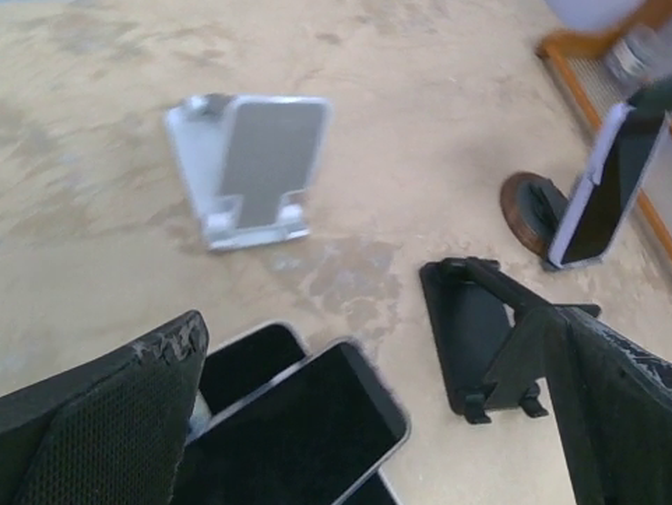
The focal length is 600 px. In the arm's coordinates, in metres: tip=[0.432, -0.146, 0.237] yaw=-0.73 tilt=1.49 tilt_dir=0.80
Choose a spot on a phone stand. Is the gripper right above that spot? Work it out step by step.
Phone stand: at (513, 354)
Spot straight below the gripper: (199, 494)
Offset right in the image ≈ 0.170 m
Offset up in the image ≈ 0.097 m
Image right, in the arm's axes = (cos(yaw), sin(yaw)) = (cos(-0.73), sin(-0.73)) = (0.745, -0.667)
Image up, in the arm's axes = (-sin(yaw), cos(yaw)) = (0.667, 0.745)
Move = offset right × image right + offset up × image up = 0.170 × (0.745, -0.667) + 0.097 × (0.667, 0.745) = (0.191, -0.041) m
Target = tip + move = (0.432, -0.146) + (0.191, -0.041) = (0.623, -0.187) m
Length of the move = √(0.191² + (-0.041)²) = 0.195 m
Lined up (within 0.02 m)? 0.195 ≥ 0.02, so no
